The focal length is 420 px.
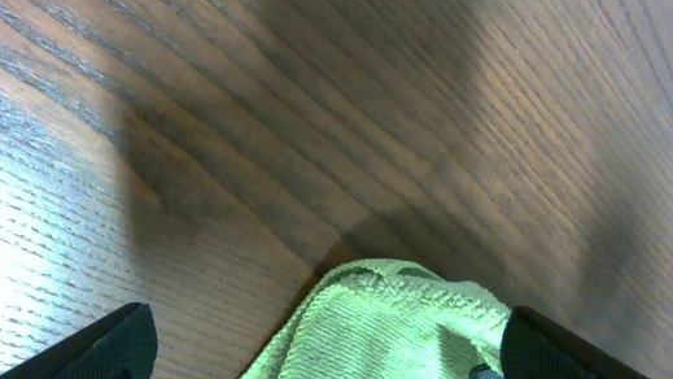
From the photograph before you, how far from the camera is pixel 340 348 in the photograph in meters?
0.174

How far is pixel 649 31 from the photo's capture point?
24.1 cm

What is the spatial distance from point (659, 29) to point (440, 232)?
0.184 metres

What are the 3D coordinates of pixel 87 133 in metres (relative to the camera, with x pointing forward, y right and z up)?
(0.128, -0.078, 0.018)

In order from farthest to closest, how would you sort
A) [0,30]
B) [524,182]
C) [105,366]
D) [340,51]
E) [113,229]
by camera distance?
[524,182] → [340,51] → [113,229] → [0,30] → [105,366]

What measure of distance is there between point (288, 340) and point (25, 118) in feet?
0.388

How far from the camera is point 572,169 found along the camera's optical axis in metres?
0.235

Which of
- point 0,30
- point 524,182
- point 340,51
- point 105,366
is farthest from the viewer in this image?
point 524,182

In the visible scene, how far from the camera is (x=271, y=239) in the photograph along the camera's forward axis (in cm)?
16.3

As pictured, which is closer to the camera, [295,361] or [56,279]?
[56,279]

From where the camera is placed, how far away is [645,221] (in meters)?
0.278

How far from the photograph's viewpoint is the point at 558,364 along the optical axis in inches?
2.90

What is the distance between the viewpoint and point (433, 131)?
0.614 feet

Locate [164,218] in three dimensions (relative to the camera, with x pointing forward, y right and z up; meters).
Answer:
(0.143, -0.060, -0.010)

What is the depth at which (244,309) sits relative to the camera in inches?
6.46

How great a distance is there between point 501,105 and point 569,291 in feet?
0.428

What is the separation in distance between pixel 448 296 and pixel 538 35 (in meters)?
0.134

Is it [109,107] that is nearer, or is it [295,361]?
[109,107]

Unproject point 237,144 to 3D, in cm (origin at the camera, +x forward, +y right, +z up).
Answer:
(15.0, -3.5, 1.6)

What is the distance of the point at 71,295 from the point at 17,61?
0.243 ft

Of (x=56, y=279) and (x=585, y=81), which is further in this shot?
(x=585, y=81)

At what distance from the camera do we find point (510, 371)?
0.092 metres
